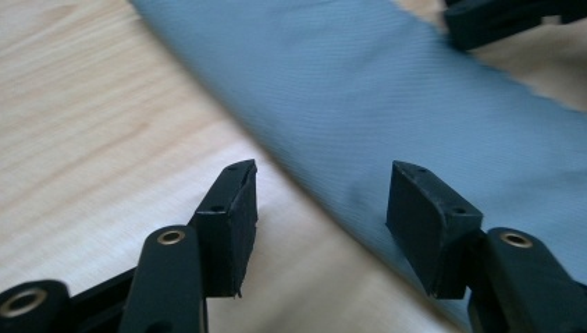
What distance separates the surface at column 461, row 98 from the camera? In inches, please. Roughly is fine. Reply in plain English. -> In this image, the depth of the surface at column 461, row 98 is roughly 6in.
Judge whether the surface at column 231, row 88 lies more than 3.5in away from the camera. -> Yes.
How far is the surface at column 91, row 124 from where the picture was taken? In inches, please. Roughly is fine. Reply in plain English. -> Relative to the camera, the surface at column 91, row 124 sits at a depth of 5in.
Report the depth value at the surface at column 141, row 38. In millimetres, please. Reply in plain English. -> Seen from the camera, the surface at column 141, row 38 lies at a depth of 154mm.
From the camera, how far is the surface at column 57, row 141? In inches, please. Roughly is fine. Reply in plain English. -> The range from the camera to the surface at column 57, row 141 is 5in.
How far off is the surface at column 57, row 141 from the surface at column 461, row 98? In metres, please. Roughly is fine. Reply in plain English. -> The distance of the surface at column 461, row 98 from the surface at column 57, row 141 is about 0.18m.
